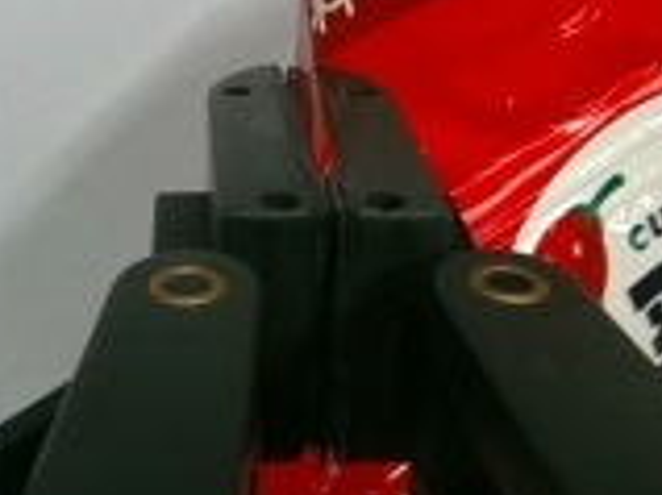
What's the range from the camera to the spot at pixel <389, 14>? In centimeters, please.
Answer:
13cm.
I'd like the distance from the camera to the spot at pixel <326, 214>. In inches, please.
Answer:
3in.
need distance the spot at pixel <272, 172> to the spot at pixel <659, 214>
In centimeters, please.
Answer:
8cm.
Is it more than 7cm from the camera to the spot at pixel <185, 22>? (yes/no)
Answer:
Yes.
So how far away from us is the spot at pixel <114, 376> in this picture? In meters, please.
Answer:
0.07m.
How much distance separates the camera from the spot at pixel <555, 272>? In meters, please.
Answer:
0.08m.
